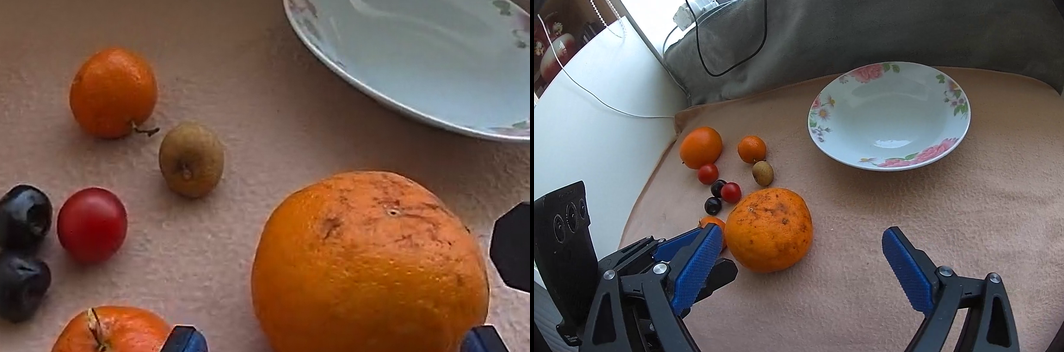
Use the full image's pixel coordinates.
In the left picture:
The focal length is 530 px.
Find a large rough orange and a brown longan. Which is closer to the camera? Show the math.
Large rough orange: pixel (370, 280), depth ~ 12.9 cm
Brown longan: pixel (191, 160), depth ~ 18.7 cm
Compare the depths: 12.9 < 18.7
Closer to the camera: large rough orange
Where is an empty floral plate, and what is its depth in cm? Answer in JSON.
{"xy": [435, 41], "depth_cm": 31.4}
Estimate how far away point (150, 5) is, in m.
0.269
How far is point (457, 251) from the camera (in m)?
0.141
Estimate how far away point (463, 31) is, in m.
0.326
